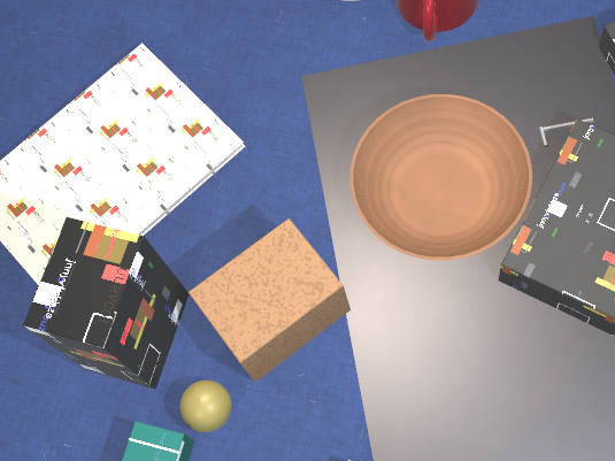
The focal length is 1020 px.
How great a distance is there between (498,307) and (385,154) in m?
0.17

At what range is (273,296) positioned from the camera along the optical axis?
2.714 ft

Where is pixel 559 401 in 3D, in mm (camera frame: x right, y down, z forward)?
(207, 141, 840)

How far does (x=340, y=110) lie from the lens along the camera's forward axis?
95.9 centimetres

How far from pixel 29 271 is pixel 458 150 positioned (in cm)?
40.3

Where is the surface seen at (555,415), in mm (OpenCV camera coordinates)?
(204, 152, 837)

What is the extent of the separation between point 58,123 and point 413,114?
13.35 inches

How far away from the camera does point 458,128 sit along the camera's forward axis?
92.1 centimetres

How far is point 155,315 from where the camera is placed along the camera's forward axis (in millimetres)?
843

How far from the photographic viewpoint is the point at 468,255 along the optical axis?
2.801 ft

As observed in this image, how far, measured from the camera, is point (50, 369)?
0.91 m

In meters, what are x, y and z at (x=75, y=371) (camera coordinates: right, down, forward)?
(-0.203, 0.124, 0.902)

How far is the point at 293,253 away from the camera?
32.99 inches

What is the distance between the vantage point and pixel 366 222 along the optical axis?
87.6cm

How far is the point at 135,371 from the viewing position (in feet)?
2.71
